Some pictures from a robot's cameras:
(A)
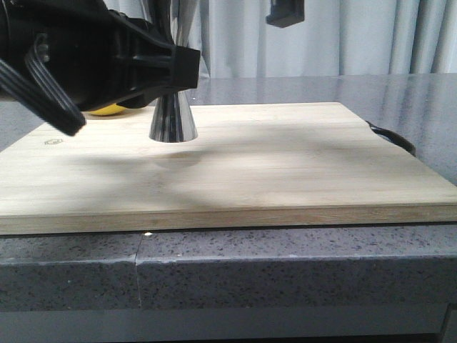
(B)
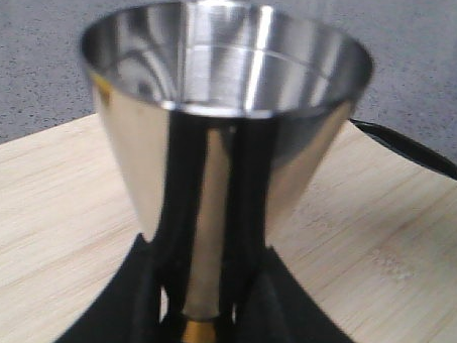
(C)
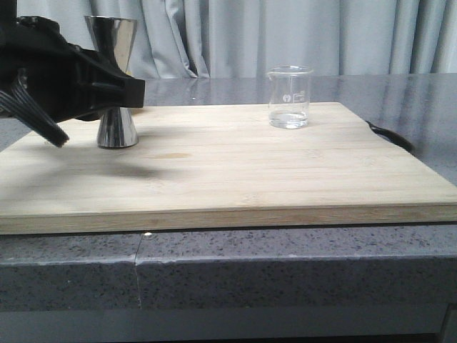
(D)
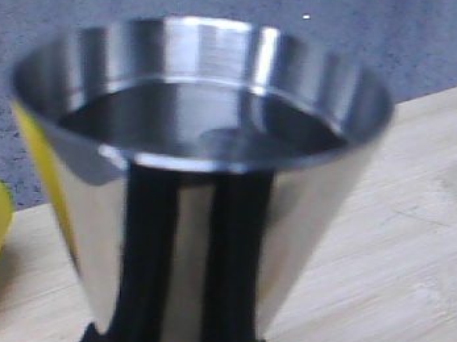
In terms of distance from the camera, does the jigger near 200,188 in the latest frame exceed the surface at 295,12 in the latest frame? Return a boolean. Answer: False
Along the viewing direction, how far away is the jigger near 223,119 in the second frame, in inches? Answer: 2.5 inches.
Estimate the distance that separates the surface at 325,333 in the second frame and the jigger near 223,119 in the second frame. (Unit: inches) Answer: 1.4 inches.
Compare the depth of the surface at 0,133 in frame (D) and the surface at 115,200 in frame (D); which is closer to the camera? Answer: The surface at 115,200 in frame (D).
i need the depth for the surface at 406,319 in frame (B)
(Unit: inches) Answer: 8.4 inches.
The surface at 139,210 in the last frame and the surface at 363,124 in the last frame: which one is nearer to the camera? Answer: The surface at 139,210 in the last frame.
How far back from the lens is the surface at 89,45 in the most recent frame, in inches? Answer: 3.7 inches.
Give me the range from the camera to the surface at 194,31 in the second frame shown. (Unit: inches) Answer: 3.9 inches.
